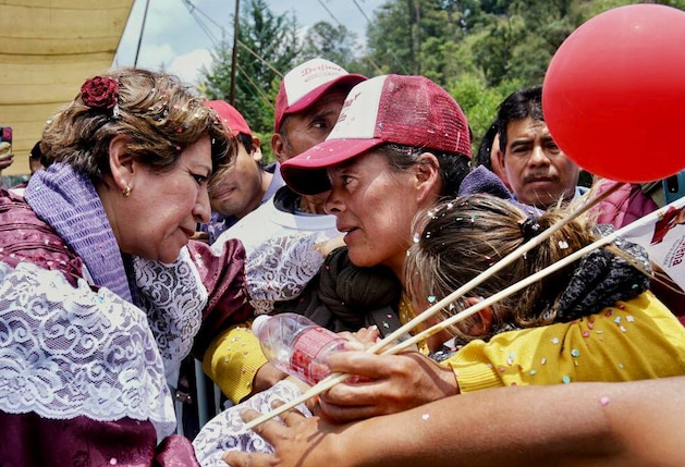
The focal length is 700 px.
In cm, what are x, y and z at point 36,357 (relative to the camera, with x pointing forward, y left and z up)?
(144, 64, -26)

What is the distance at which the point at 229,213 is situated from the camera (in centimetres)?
395

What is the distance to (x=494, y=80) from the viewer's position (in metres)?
54.2

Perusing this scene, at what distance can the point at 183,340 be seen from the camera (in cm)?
225

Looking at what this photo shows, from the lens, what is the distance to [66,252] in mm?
1646

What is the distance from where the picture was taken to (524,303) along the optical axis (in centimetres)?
158

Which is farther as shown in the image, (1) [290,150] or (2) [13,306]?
(1) [290,150]

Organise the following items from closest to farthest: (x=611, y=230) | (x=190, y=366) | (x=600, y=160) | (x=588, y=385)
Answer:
(x=588, y=385) → (x=600, y=160) → (x=611, y=230) → (x=190, y=366)

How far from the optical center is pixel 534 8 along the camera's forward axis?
53.6 meters

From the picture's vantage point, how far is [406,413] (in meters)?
1.28

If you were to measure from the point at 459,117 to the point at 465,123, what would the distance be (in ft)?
0.16

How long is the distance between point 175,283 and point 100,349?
2.37ft

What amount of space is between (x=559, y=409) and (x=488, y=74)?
5686 cm

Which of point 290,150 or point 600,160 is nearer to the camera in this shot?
point 600,160

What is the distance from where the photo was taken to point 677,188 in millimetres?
2220

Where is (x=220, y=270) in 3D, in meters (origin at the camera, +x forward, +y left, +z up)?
(2.39, 0.42, -0.13)

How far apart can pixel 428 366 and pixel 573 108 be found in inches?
21.9

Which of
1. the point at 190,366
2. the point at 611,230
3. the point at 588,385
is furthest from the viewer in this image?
the point at 190,366

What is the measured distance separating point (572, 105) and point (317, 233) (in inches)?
52.2

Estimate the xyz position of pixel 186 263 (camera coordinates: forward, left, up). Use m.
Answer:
(2.29, 0.51, -0.10)

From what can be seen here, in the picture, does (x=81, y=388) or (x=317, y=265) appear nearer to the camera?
(x=81, y=388)

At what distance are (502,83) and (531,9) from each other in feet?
26.8

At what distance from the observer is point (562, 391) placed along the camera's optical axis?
108cm
